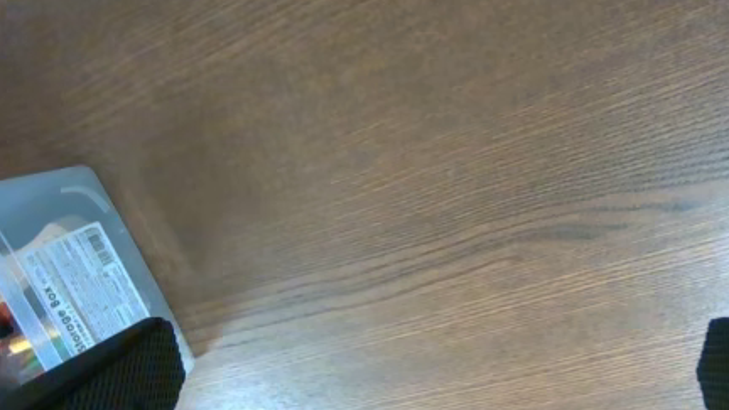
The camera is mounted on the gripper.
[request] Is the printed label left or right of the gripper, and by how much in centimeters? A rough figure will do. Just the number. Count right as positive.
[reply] -21
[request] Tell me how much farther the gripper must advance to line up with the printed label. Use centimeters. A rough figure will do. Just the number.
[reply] 18
